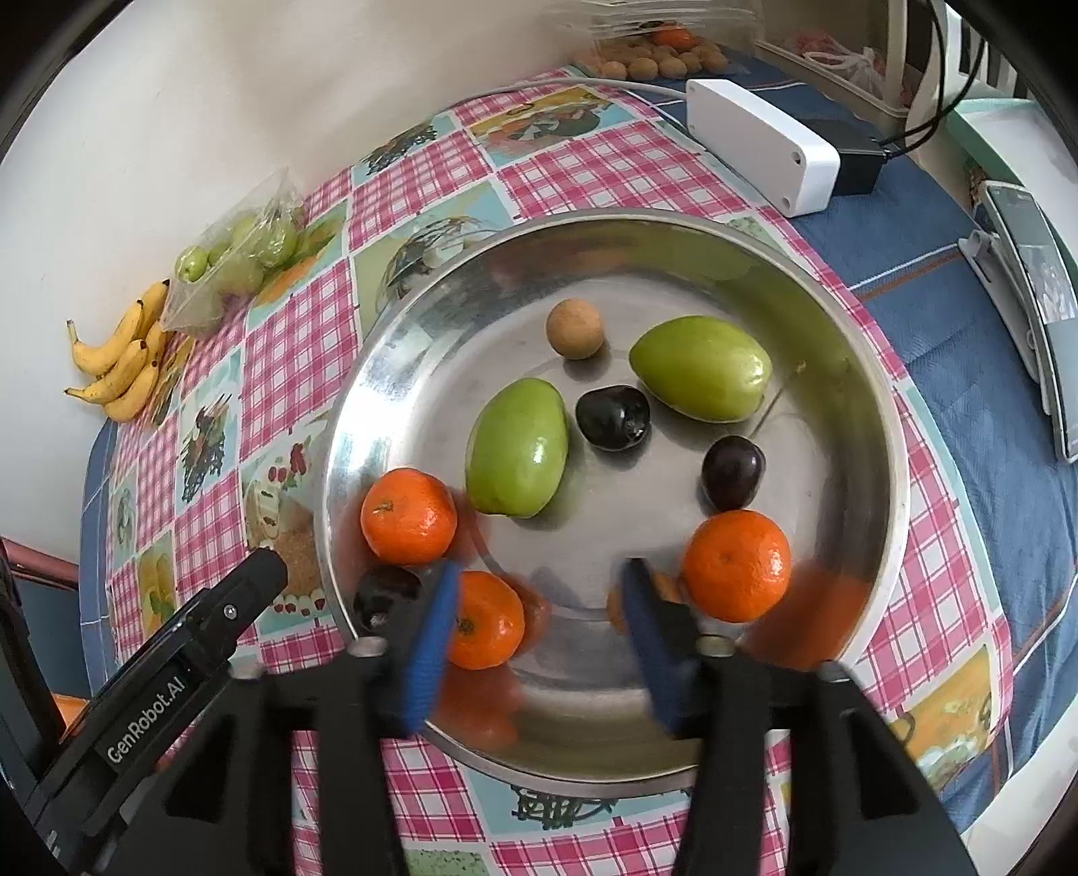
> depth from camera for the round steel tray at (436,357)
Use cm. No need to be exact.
20 cm
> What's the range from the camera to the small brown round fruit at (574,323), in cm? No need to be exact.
16 cm
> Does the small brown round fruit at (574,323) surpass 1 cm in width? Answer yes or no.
Yes
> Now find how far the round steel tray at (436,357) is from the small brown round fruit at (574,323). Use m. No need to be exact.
0.07 m
